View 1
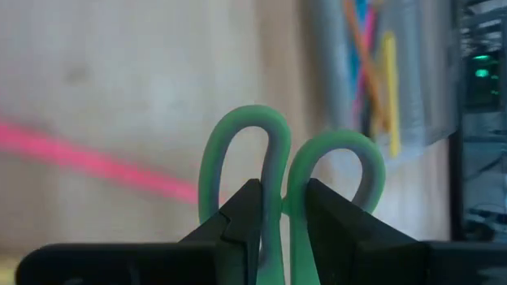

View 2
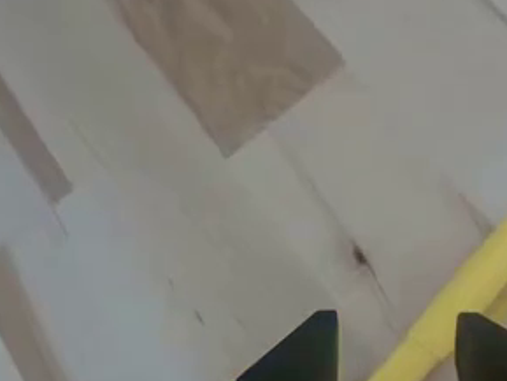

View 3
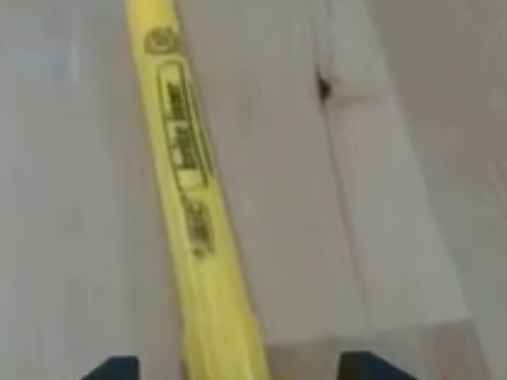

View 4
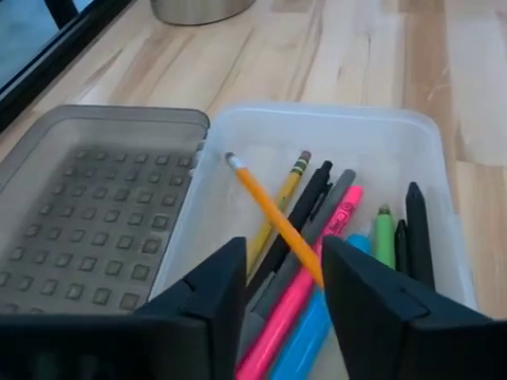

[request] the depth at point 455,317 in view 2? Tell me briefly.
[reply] The depth is 0.140 m.
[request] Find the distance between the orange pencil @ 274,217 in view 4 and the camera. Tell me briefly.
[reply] 0.194 m, roughly.
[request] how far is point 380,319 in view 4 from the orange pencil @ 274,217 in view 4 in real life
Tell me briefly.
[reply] About 0.128 m, straight-line.
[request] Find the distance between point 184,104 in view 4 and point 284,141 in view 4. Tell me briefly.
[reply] Looks like 0.109 m.
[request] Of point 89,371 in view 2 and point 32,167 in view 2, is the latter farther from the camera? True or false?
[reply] true
